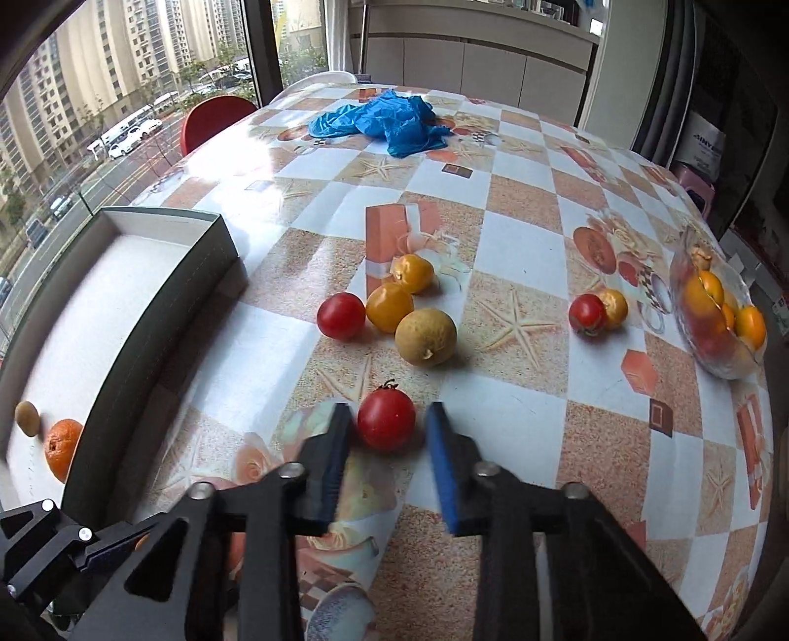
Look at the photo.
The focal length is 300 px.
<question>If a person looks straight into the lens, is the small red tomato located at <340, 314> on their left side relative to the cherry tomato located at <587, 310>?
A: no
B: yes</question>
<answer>A</answer>
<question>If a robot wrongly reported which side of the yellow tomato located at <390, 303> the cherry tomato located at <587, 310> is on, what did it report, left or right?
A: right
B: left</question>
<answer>B</answer>
